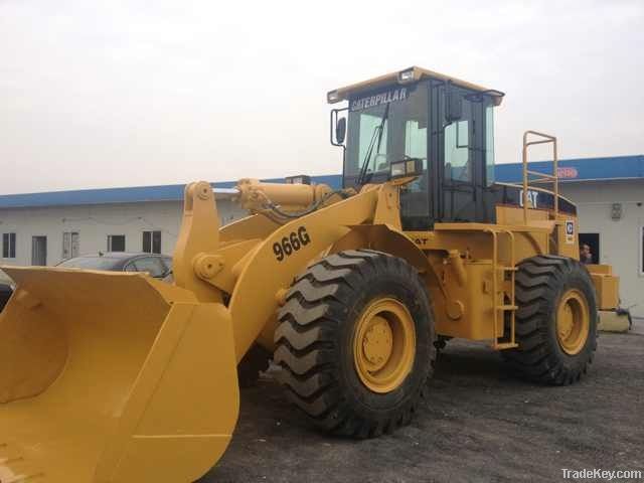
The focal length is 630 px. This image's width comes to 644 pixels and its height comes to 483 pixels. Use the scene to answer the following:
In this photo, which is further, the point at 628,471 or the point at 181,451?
the point at 628,471

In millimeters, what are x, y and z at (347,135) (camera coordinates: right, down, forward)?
(283, -1170, 6938)

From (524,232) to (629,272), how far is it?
923cm

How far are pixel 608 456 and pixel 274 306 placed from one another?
2.56 m

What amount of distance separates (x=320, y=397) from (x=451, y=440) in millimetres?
1113

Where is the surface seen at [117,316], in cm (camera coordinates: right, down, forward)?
(-142, 52, 435)

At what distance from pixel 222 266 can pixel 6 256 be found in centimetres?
2843

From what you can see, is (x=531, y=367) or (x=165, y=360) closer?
(x=165, y=360)

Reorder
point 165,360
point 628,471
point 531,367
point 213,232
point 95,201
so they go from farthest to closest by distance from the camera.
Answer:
1. point 95,201
2. point 531,367
3. point 213,232
4. point 628,471
5. point 165,360

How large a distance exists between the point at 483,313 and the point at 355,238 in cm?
153

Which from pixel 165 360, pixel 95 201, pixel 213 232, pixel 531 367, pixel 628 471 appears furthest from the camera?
pixel 95 201

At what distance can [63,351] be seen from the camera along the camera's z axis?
471cm

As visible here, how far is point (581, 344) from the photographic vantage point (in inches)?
271

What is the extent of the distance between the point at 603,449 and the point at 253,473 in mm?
2513

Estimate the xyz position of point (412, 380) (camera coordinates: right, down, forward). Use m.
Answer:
(0.69, 1.07, 4.83)

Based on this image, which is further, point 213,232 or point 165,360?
point 213,232

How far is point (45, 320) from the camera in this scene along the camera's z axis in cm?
469

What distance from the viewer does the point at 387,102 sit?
257 inches

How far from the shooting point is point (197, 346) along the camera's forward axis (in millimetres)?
3518

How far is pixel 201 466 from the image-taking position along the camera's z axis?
11.3 ft

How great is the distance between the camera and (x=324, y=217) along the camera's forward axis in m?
5.09

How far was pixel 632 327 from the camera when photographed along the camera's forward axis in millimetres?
12266

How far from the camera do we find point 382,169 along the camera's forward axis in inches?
253
